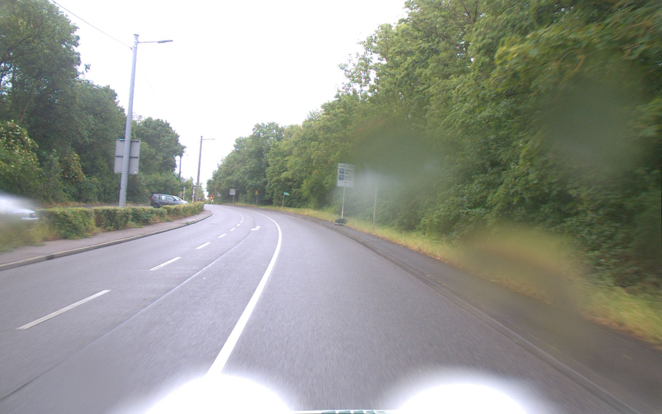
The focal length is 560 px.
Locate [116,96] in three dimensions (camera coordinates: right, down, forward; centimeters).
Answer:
(-3025, -1412, 7670)

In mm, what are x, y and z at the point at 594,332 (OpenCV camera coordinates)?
(3038, 1440, 6545)

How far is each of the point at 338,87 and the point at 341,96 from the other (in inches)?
40.2

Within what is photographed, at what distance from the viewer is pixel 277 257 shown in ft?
52.4

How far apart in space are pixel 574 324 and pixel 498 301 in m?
1.73

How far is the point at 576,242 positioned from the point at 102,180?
221ft

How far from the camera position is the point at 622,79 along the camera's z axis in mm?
11665

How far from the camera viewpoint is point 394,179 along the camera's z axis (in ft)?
104

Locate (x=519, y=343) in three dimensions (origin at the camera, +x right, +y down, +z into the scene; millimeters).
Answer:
(2063, 1508, 6285)

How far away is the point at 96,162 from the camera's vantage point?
69.9 meters

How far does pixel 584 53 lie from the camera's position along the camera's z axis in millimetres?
9271

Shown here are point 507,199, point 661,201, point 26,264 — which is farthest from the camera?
point 507,199

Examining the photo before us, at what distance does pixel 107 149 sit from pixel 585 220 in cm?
6953

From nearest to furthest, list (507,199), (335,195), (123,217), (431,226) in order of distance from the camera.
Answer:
(507,199) < (431,226) < (123,217) < (335,195)

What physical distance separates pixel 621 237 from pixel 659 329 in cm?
523

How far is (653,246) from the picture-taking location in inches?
404

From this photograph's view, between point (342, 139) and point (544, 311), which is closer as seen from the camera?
point (544, 311)

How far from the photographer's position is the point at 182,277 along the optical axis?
11459mm

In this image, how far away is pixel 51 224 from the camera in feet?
60.0

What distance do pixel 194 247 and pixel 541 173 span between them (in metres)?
11.5

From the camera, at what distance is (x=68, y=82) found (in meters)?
53.9

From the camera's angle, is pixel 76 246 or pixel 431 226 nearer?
pixel 76 246

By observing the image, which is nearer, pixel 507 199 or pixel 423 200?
pixel 507 199
